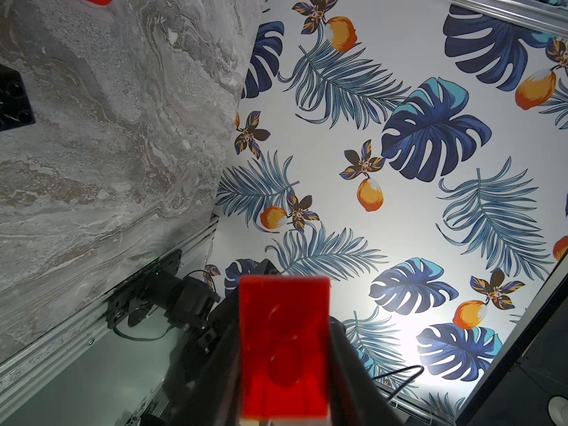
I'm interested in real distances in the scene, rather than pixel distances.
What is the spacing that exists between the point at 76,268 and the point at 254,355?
14.88 inches

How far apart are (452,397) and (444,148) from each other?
732mm

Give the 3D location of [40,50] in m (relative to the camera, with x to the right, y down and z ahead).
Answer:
(-0.216, -0.135, 0.206)

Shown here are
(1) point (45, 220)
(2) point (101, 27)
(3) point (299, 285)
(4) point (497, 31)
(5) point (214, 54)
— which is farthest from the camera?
(4) point (497, 31)

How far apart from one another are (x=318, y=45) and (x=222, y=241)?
62.9 centimetres

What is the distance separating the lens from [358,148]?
0.660 metres

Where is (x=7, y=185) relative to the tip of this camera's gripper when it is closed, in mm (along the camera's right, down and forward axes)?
(-261, -70, 127)

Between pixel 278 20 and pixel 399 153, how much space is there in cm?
47.3

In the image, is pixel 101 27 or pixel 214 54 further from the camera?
pixel 214 54

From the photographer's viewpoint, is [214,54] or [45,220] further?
[214,54]

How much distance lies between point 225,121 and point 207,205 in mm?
225

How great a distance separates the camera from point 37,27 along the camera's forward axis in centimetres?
19.7

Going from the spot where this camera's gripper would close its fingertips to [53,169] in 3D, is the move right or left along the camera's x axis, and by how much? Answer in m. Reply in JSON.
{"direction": "left", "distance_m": 0.249}

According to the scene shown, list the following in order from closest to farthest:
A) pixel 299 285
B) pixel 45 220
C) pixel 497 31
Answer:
pixel 299 285, pixel 45 220, pixel 497 31

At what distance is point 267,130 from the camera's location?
2.305ft

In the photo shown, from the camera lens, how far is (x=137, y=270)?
480 millimetres

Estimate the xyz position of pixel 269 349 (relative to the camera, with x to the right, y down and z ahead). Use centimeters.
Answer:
(-0.5, 4.4, 8.3)

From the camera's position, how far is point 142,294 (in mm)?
498

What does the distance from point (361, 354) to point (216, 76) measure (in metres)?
0.864

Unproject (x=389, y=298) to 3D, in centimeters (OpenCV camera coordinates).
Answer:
(32.5, 24.2, 74.0)

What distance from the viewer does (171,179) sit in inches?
18.37

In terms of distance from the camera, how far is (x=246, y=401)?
3.25 inches

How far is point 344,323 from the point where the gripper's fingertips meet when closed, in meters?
0.776

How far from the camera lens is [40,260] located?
0.931ft

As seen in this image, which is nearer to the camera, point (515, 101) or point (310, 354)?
point (310, 354)

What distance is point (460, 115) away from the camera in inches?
23.28

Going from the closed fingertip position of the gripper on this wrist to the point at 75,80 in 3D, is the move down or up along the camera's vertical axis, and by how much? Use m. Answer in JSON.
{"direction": "up", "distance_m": 0.175}
